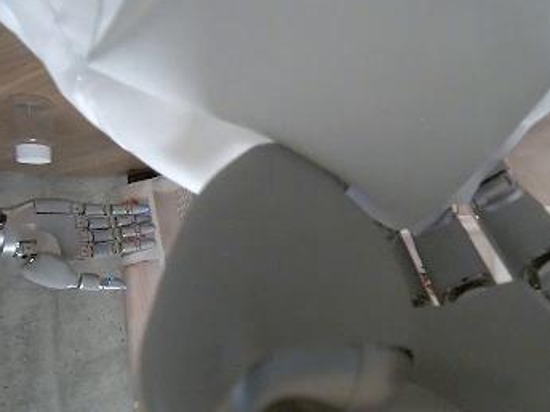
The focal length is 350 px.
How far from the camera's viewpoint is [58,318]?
104.6 cm

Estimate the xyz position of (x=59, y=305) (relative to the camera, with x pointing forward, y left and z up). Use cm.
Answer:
(105.4, 58.1, -25.6)

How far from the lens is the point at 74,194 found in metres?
1.116

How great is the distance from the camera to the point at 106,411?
3.696 feet

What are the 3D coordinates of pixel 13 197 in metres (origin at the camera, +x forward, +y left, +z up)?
(0.994, 0.651, 0.018)

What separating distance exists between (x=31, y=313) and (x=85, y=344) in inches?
6.77

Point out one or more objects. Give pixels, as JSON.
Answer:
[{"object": "napkin", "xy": [334, 42]}]

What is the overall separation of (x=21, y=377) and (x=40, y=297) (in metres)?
0.181

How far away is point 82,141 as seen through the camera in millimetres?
758

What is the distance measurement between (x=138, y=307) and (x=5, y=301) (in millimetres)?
293

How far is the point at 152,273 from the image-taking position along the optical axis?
3.346 ft

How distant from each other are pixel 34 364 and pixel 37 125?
2.325 feet

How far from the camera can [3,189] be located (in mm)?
980

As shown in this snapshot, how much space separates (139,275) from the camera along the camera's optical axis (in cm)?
102.2

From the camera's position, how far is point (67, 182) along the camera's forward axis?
1.102m
